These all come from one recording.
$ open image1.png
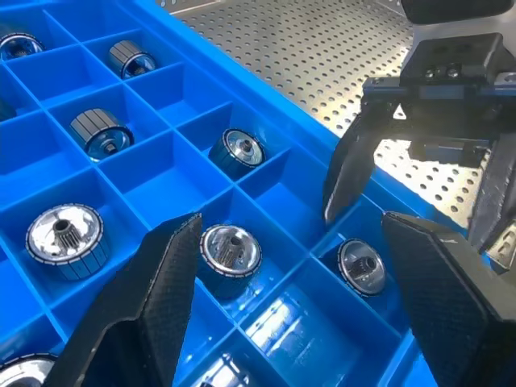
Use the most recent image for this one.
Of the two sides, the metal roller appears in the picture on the left.
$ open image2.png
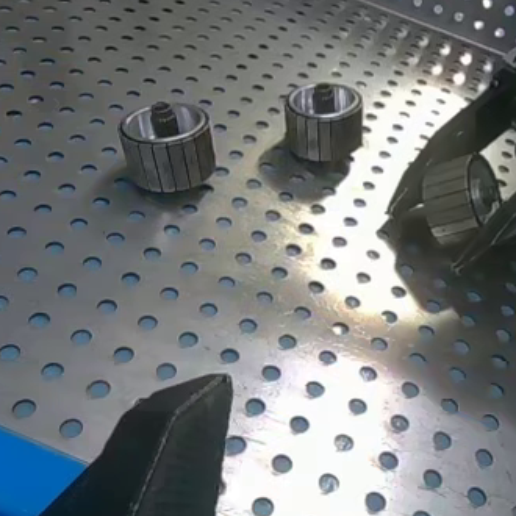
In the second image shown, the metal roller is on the left.
